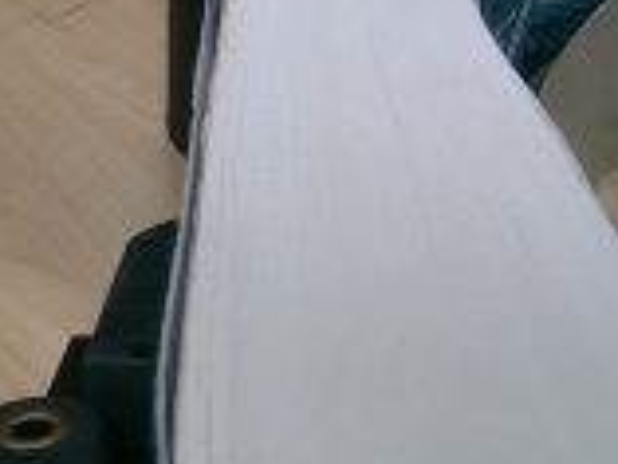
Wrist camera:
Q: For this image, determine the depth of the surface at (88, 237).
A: 39.4 centimetres from the camera.
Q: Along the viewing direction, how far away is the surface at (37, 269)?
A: Roughly 37.9 centimetres from the viewpoint.
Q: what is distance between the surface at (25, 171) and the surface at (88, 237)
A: It's about 5.3 centimetres.
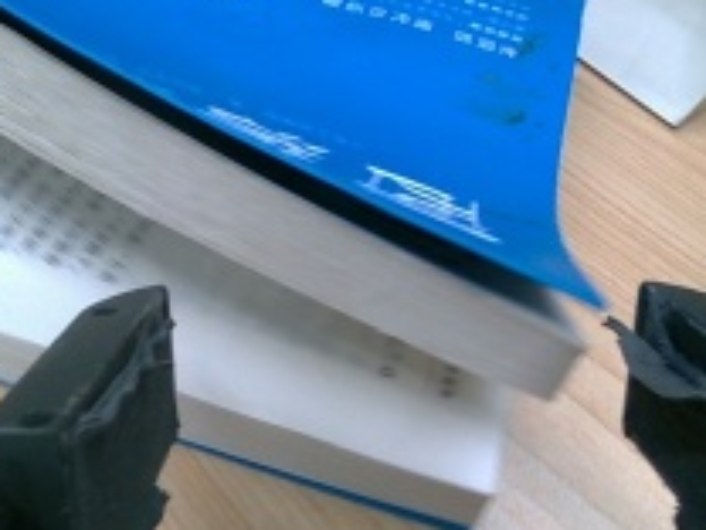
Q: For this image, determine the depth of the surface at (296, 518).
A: 14.8 centimetres from the camera.
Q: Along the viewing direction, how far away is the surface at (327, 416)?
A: Roughly 14.9 centimetres from the viewpoint.
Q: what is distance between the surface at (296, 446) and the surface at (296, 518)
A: It's about 1.5 centimetres.
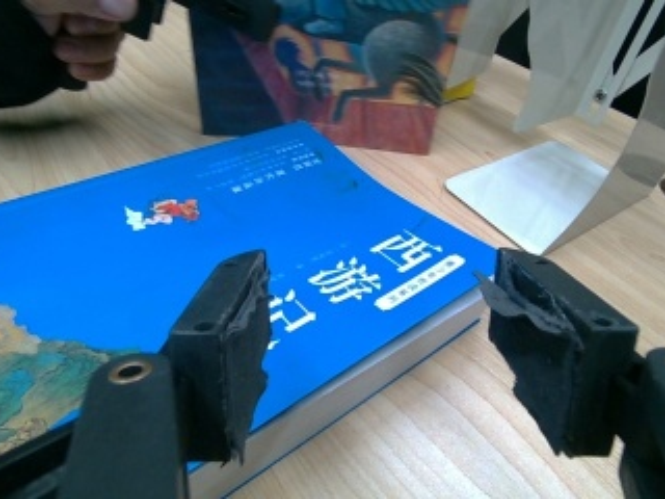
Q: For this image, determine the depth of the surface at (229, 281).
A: 8.6 centimetres from the camera.
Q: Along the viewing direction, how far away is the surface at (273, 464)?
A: Roughly 17.0 centimetres from the viewpoint.
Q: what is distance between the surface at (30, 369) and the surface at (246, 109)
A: It's about 21.8 centimetres.
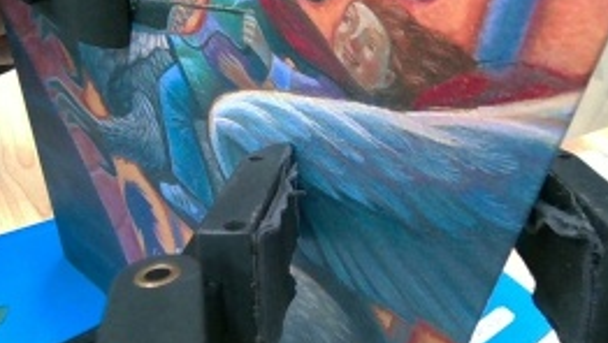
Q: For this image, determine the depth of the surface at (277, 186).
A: 8.7 centimetres from the camera.
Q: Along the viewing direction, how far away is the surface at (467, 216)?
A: Roughly 7.8 centimetres from the viewpoint.
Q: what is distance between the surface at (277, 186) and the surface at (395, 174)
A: It's about 2.0 centimetres.
